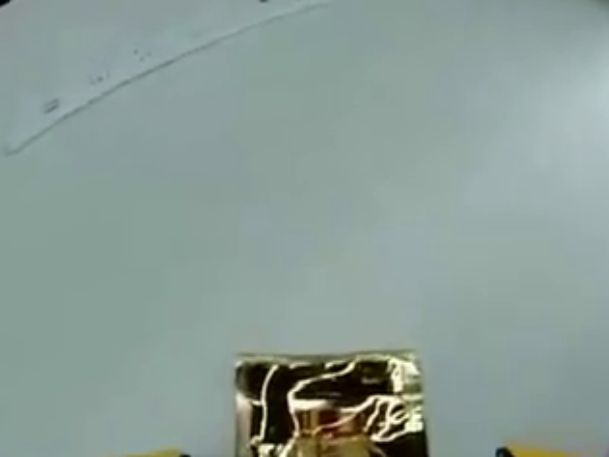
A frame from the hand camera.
What's the distance from my viewpoint to the spot at <575, 54>? No need to be exact. -> about 11 inches
need distance the spot at <434, 174> to the spot at <421, 454>
No need to be exact. -> about 5 inches
Could you estimate how far the spot at <559, 349> is from the camera? No need to be exact. -> about 5 inches
How far away from the viewer does the spot at <421, 454> sit? No need to be exact. -> about 4 inches
Distance of the spot at <451, 16> from the lens? No need to be exact. -> about 12 inches
How much distance separates the camera from the spot at <423, 317>? No need to be exact. -> about 6 inches
